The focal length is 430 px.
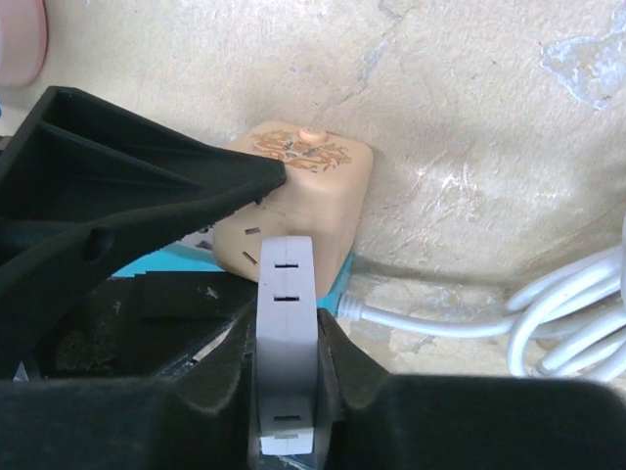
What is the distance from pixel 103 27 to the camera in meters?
0.217

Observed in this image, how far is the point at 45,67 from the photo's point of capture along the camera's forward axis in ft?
0.788

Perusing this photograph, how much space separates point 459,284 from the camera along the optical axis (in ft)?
0.726

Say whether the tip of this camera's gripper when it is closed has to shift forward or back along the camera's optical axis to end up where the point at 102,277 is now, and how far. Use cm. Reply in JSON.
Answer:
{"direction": "back", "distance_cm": 4.4}

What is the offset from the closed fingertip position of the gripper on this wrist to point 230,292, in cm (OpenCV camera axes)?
(-2.8, -0.3, 3.7)

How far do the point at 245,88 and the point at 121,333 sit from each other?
0.127 metres

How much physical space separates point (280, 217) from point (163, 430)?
13.5cm

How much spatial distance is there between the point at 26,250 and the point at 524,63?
17.9 cm

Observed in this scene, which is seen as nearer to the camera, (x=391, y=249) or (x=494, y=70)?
(x=494, y=70)

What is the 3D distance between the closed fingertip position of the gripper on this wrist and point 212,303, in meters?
0.046

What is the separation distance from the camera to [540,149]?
0.180m

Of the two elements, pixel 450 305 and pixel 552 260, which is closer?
pixel 552 260

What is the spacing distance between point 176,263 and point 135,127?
0.087 meters

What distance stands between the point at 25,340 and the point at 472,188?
178mm

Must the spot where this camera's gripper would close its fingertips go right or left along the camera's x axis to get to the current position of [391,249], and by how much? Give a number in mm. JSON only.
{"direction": "right", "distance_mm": 50}

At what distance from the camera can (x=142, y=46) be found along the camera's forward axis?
0.215 meters

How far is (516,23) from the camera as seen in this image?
6.40 inches

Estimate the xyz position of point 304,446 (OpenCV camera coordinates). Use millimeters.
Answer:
(-2, 59, 116)

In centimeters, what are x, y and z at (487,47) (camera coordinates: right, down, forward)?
(6.8, -7.3, 16.9)

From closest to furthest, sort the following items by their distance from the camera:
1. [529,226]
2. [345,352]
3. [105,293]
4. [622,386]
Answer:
1. [345,352]
2. [105,293]
3. [529,226]
4. [622,386]

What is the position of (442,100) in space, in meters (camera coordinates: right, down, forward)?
(0.055, -0.057, 0.183)

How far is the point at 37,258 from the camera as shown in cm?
8.6

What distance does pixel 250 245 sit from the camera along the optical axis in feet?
0.588

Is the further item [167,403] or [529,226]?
[529,226]

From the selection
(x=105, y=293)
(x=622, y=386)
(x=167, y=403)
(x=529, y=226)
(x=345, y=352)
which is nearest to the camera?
(x=167, y=403)

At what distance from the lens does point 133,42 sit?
21.5cm

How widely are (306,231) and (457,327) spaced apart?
0.099m
